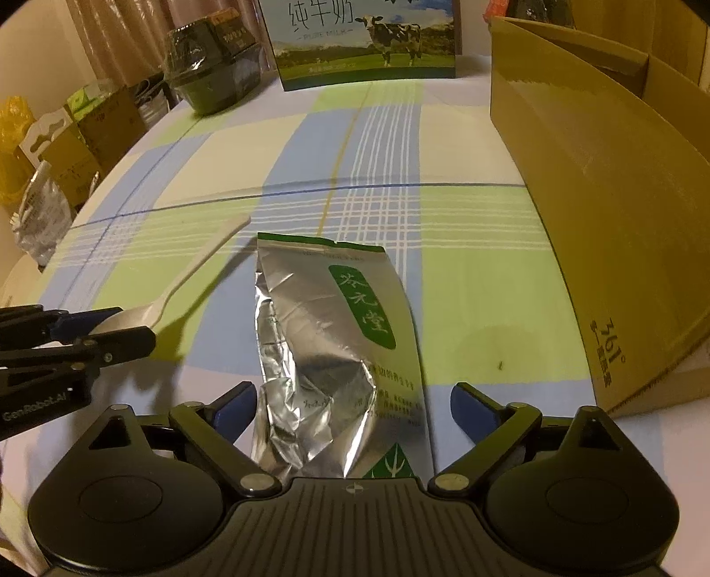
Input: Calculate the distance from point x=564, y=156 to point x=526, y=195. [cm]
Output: 8.2 centimetres
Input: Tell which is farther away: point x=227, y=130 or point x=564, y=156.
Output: point x=227, y=130
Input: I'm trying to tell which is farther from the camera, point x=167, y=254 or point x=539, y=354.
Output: point x=167, y=254
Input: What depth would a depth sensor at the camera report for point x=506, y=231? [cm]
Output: 22.2 centimetres
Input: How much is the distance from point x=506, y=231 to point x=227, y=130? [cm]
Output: 39.5 centimetres
